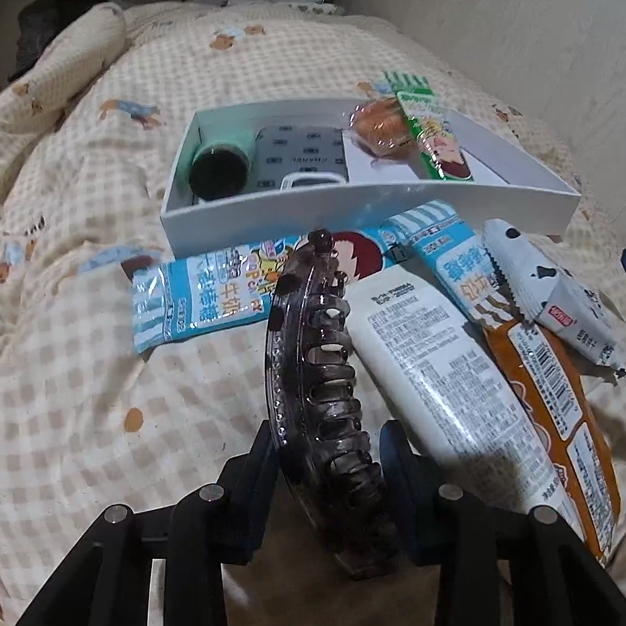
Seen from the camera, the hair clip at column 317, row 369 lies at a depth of 0.104 metres.
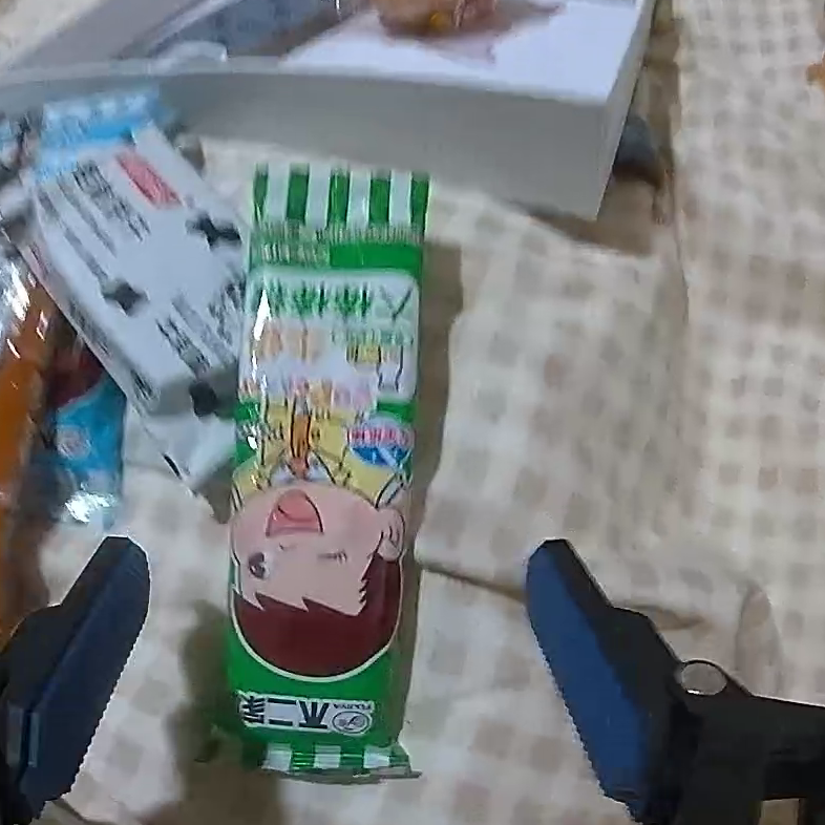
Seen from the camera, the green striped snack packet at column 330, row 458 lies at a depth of 0.129 metres.
